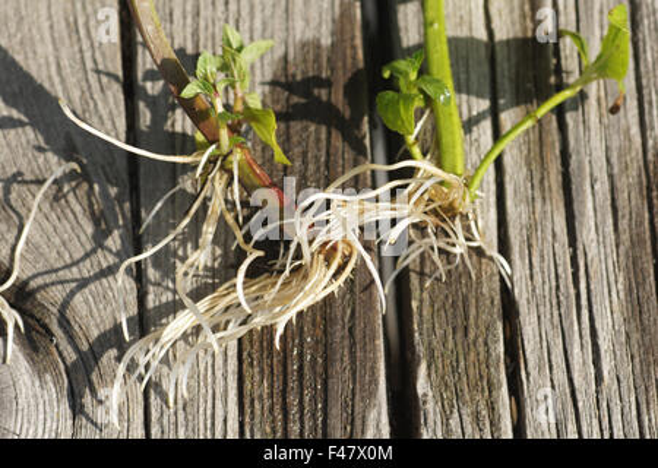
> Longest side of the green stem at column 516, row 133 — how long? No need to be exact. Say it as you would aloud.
Five centimetres.
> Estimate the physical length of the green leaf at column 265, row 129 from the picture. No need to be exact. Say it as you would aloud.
Two centimetres.
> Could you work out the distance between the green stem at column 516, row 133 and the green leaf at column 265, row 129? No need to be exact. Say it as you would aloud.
Nine centimetres.
